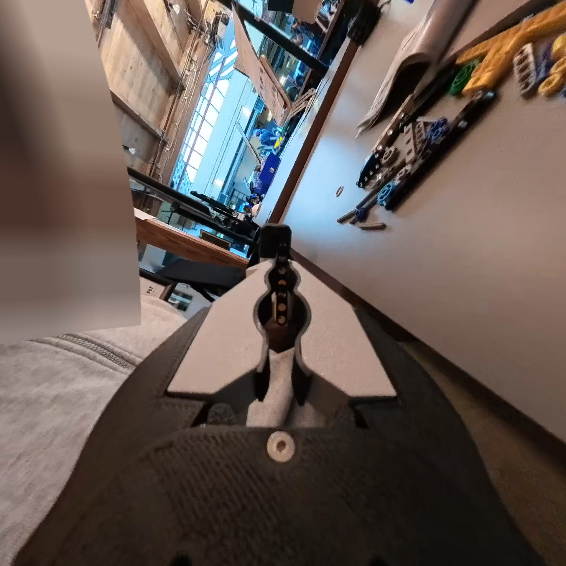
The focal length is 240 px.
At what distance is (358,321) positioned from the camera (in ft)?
0.289

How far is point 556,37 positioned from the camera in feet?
0.398

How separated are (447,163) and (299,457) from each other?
0.192 meters

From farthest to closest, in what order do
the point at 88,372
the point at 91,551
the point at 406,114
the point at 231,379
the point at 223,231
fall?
the point at 223,231
the point at 406,114
the point at 88,372
the point at 231,379
the point at 91,551

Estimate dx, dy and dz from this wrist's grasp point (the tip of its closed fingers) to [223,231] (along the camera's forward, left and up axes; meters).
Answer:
(0.798, 0.237, 0.190)

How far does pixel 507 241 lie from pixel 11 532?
265mm

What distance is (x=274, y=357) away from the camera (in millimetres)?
256

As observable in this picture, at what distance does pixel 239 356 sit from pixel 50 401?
0.141 meters

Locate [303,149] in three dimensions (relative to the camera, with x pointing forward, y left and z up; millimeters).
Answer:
(763, -66, 429)

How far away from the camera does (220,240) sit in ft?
7.279

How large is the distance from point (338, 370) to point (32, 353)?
7.56 inches

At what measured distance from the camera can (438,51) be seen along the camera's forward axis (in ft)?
0.632

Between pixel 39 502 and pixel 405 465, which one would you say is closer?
pixel 405 465

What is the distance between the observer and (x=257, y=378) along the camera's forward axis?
7.0cm

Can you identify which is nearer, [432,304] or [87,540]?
[87,540]

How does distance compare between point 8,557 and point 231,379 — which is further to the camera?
point 8,557

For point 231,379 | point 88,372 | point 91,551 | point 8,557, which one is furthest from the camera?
point 88,372

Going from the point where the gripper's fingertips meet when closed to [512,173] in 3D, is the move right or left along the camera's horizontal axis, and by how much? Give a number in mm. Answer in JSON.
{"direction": "right", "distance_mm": 111}

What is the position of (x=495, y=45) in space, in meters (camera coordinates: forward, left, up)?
(0.150, -0.134, 0.150)

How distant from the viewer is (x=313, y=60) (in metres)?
1.418

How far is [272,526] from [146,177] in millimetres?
921

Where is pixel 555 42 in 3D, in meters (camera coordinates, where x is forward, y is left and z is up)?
(0.113, -0.129, 0.114)

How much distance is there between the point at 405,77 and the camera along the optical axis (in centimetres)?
27.6

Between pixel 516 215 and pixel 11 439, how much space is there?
0.846 feet

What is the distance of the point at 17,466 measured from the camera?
4.36 inches

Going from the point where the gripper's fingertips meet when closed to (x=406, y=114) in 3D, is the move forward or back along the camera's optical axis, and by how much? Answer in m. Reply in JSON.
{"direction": "forward", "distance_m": 0.086}

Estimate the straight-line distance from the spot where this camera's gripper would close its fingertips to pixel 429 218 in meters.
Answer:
0.099
